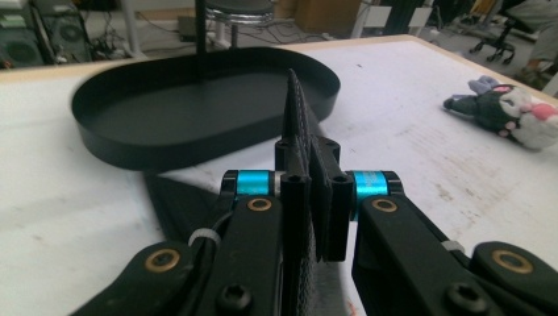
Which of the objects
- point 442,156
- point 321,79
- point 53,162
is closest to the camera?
point 53,162

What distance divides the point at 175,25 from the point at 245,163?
2.371 meters

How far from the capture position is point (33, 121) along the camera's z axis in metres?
0.267

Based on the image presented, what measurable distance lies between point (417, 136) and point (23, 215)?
15.10 inches

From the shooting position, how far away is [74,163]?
0.236 meters

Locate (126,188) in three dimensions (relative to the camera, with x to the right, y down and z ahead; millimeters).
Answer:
(-121, 24, 225)

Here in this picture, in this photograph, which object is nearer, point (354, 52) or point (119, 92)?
point (119, 92)

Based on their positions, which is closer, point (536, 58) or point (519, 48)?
point (536, 58)

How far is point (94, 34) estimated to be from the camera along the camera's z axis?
5.857ft

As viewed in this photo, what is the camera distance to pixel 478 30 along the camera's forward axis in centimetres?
323.8

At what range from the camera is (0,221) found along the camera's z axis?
0.190m

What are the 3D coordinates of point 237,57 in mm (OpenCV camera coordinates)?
(-57, -137, 387)

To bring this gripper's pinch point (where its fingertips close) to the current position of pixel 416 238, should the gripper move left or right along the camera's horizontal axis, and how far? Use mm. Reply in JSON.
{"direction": "right", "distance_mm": 20}

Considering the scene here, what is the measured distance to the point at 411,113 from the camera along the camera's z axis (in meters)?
0.390

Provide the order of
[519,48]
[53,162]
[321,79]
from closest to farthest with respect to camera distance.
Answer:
[53,162], [321,79], [519,48]

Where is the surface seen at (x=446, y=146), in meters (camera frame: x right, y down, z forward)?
(0.201, -0.014, 0.341)

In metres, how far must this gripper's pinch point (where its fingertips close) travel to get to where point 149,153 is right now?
0.162

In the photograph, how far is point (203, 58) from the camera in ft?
1.152

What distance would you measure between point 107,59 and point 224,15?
999 millimetres

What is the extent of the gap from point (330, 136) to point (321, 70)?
11.9 centimetres

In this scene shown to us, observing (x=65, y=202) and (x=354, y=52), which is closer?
(x=65, y=202)

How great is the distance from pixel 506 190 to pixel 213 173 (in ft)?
0.978

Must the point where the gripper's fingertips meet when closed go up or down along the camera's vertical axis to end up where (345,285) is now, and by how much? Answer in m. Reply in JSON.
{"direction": "down", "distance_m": 0.077}

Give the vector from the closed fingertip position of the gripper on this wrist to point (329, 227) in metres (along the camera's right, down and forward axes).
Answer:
(0.005, 0.013, -0.030)

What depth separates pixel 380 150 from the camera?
31.4cm

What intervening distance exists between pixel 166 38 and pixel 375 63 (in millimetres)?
1926

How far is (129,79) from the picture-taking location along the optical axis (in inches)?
12.41
